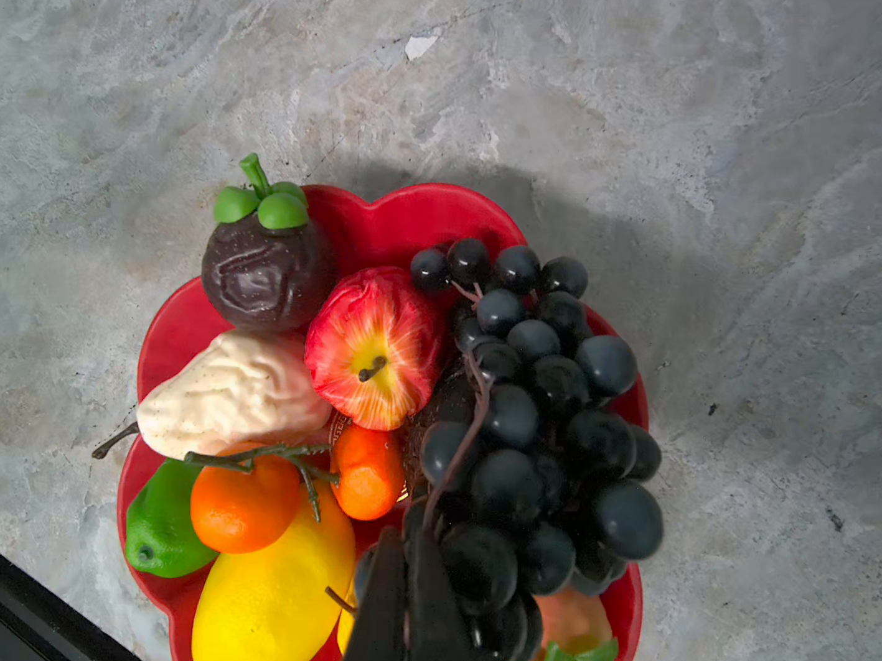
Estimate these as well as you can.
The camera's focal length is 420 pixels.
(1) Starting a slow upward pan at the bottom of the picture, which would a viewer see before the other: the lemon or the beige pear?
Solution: The lemon
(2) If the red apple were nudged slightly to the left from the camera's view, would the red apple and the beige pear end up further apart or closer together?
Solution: Closer together
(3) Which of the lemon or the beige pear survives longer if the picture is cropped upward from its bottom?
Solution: The beige pear
